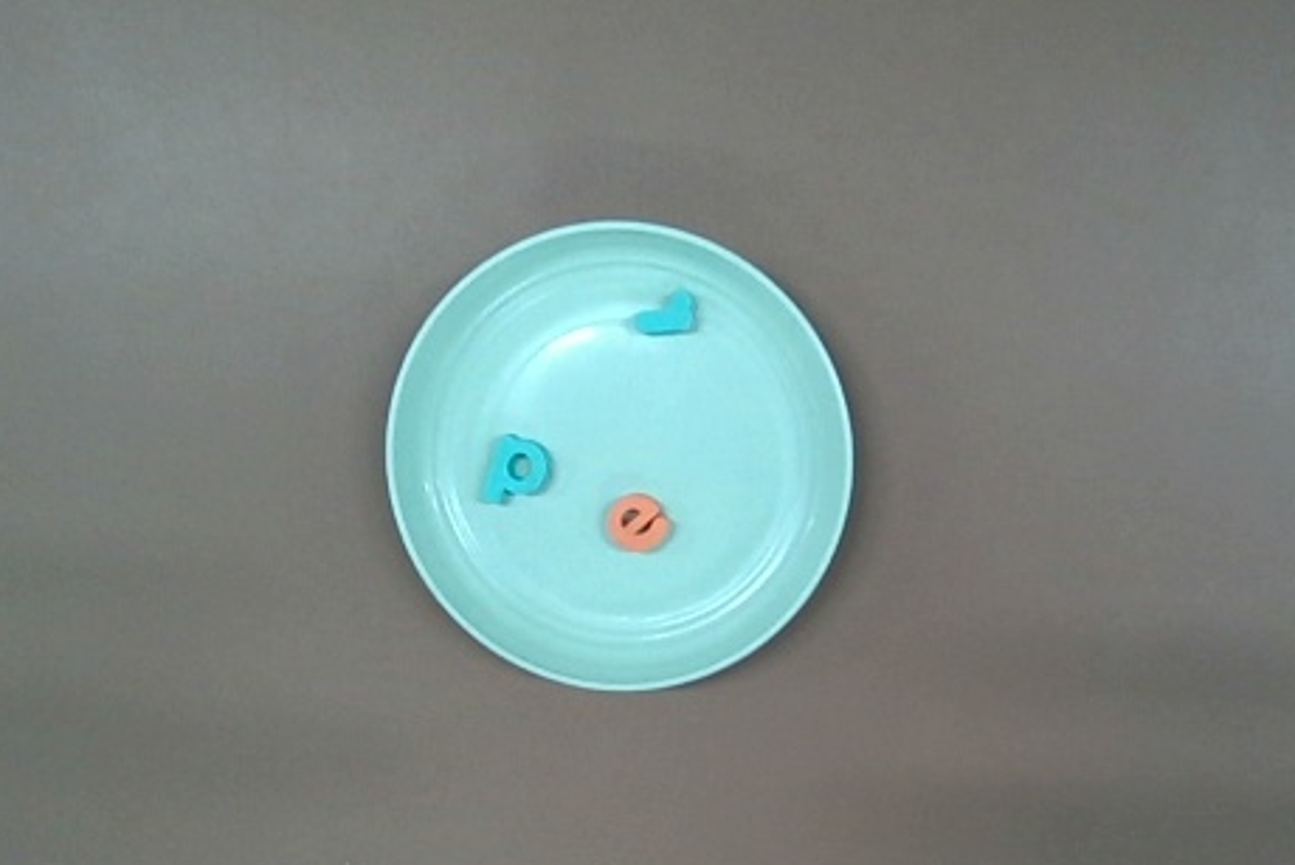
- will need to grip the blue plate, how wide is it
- About 7.8 inches.
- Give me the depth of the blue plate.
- About 18.6 inches.
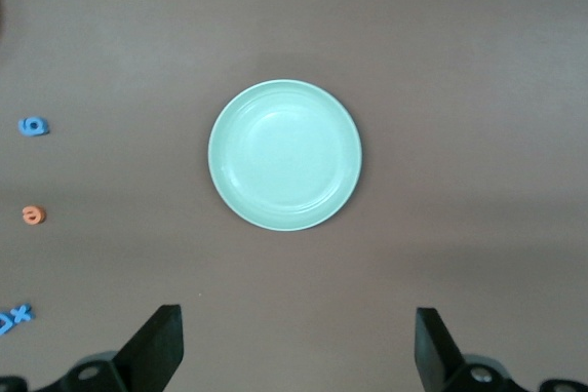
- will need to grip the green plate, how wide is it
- About 7.8 inches.
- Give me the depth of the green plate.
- About 21.0 inches.
